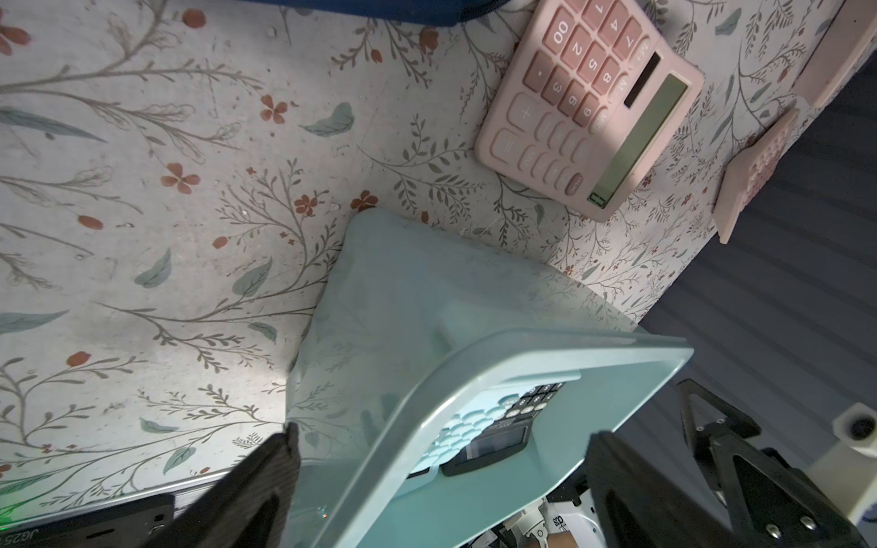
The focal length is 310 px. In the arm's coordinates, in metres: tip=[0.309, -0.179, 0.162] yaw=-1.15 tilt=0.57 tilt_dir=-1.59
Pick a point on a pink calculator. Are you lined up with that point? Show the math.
Pink calculator: at (588, 104)
Spot straight below the gripper: (320, 219)
Gap right in the image ≈ 0.187 m
Gap up in the image ≈ 0.046 m
Image right, in the arm's axes = (cos(yaw), sin(yaw)) = (cos(-1.15), sin(-1.15)) = (0.408, -0.913)
Image up, in the arm's axes = (-sin(yaw), cos(yaw)) = (0.913, 0.408)
Move = gap right · image right + gap up · image up = 0.187 · (0.408, -0.913) + 0.046 · (0.913, 0.408) = (0.118, -0.152) m
New position = tip + move = (0.309, -0.179) + (0.118, -0.152) = (0.427, -0.331) m
Distance to move = √(0.118² + (-0.152)²) = 0.192 m
Lined up (within 0.02 m)? 0.192 ≥ 0.02, so no
